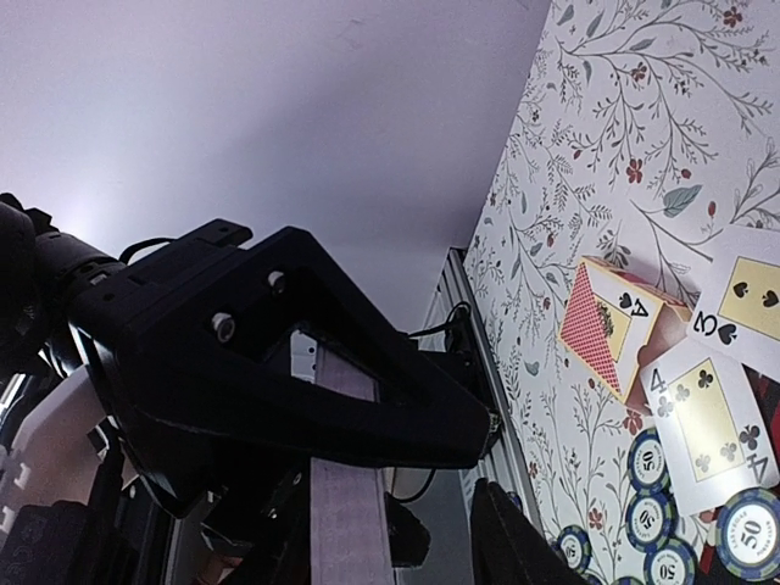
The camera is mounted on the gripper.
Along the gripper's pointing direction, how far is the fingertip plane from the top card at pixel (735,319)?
6.8 centimetres
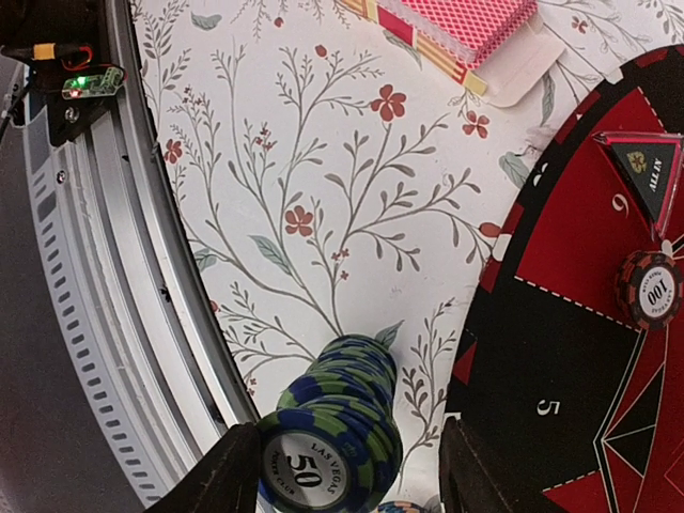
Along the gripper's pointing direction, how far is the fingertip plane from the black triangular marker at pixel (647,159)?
9.2 centimetres
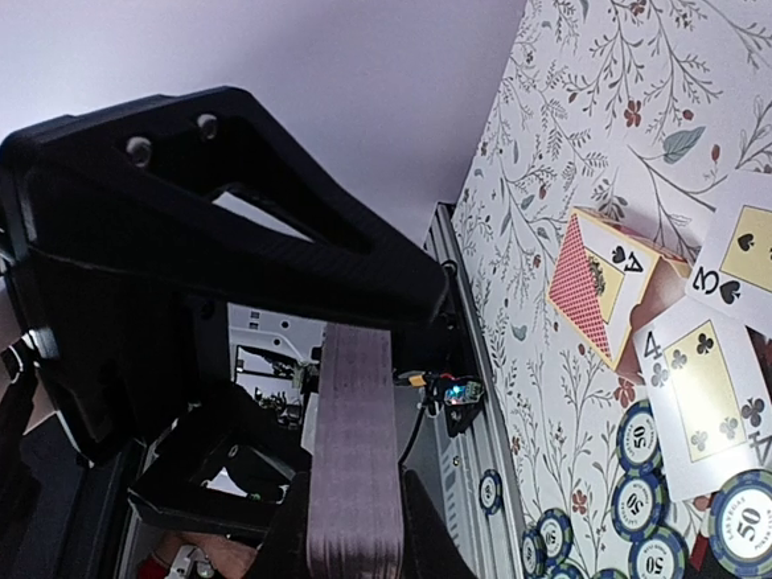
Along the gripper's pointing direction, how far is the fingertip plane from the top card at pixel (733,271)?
6.4 centimetres
